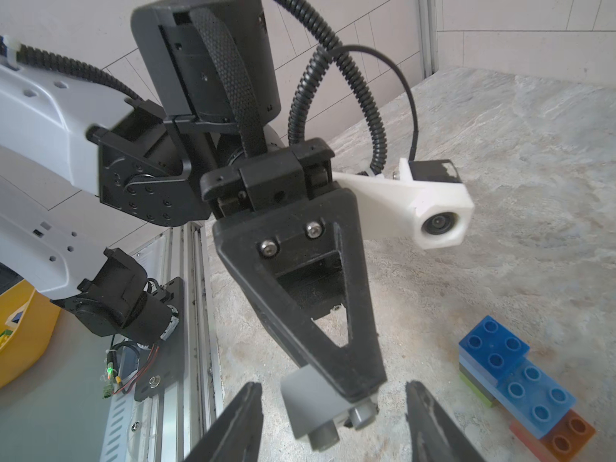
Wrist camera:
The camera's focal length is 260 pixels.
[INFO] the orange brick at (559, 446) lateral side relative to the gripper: Right.
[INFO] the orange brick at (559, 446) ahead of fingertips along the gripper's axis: 36 millimeters.
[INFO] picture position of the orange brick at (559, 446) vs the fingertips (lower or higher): Lower.
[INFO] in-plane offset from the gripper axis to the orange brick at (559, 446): Right: 151 millimeters and down: 101 millimeters.
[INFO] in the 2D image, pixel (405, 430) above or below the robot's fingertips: Below.
